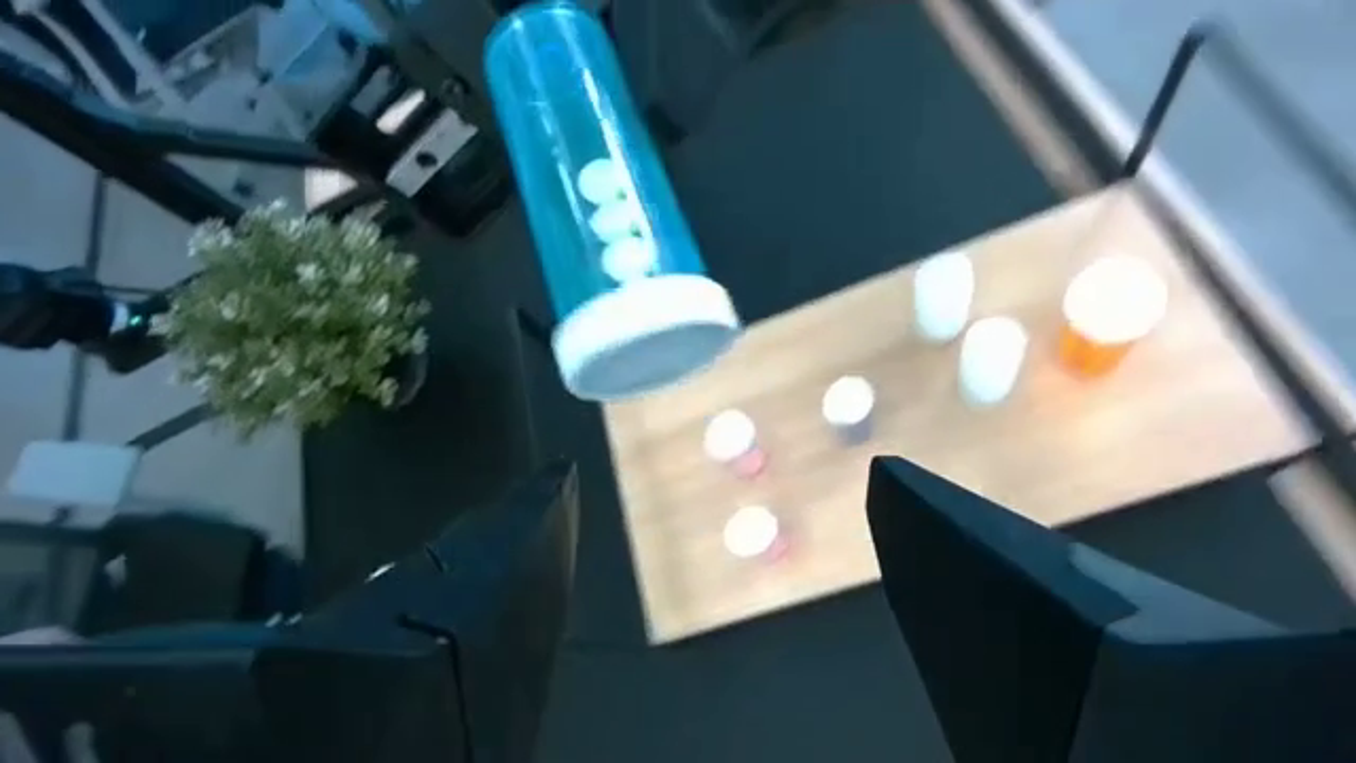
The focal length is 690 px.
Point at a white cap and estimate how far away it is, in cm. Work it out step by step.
Position in the image: (651, 329)
Endpoints: (557, 366), (731, 303)
Apparent size = sqrt((731 - 557)**2 + (366 - 303)**2) = 185 px
Actual size ~ 2.6 cm
Depth = focal length * actual size / apparent size = 690 * 2.6 / 185 = 9.7 cm
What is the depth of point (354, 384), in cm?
54.2
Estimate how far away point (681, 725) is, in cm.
47.2
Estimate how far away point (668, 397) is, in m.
0.518
